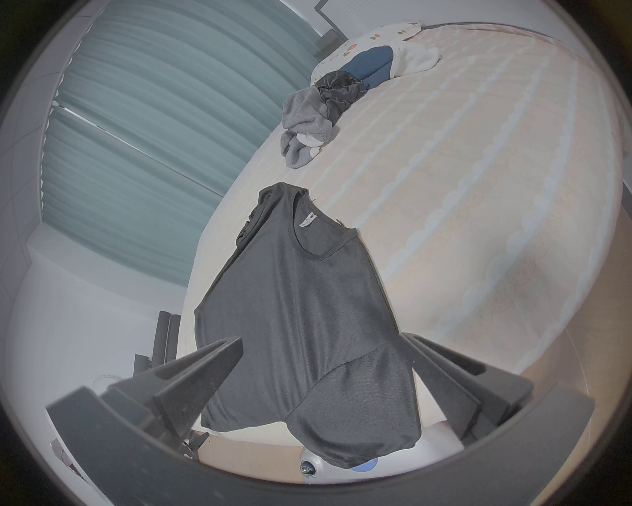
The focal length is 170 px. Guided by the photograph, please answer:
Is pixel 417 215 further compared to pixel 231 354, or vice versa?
pixel 417 215

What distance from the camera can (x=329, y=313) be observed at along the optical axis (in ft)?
0.639

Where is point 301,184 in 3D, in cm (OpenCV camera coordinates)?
(-3.1, -15.3, 36.4)

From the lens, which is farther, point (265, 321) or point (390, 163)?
point (265, 321)

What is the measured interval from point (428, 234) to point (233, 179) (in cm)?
174.7

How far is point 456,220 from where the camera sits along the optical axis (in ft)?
0.440

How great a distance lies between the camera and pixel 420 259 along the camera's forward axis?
0.493 feet

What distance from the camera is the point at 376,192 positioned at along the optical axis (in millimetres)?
217

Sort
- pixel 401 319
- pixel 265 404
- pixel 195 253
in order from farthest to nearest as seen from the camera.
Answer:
pixel 195 253, pixel 265 404, pixel 401 319

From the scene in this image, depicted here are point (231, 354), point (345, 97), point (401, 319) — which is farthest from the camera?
point (345, 97)

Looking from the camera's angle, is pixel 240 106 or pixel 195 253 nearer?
pixel 240 106

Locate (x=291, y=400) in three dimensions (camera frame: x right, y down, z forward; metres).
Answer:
(-0.031, 0.189, 0.176)

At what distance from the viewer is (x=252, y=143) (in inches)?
51.77

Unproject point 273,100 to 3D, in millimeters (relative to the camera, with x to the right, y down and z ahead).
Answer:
(-354, -1284, 1117)

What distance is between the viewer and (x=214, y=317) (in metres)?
0.444

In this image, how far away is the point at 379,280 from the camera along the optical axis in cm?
17.2

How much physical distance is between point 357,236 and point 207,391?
8.06 inches

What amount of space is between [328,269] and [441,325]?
14.4 centimetres

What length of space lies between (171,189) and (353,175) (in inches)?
75.04

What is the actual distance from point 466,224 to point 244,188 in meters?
0.894

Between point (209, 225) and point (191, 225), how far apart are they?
0.582 m

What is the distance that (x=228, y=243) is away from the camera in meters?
0.596

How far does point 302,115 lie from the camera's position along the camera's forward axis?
0.340 meters
